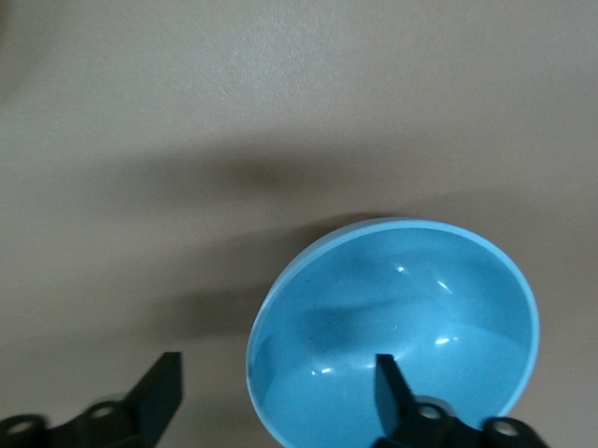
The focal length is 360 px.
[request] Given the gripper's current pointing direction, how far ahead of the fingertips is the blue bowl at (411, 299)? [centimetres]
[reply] Roughly 3.5 centimetres
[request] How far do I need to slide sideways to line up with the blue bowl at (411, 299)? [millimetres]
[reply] Right 70 millimetres
